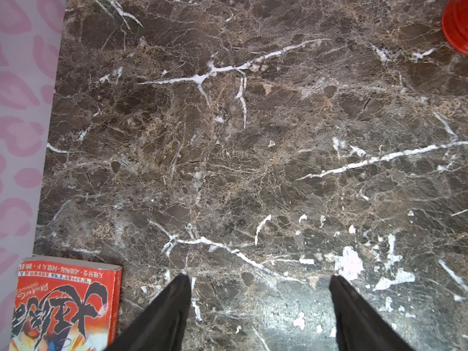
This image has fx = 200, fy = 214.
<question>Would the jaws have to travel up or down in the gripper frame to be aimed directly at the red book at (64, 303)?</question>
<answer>down</answer>
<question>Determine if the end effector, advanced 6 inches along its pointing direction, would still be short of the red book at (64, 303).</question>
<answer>no</answer>
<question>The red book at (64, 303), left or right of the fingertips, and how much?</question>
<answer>left: 269 millimetres</answer>
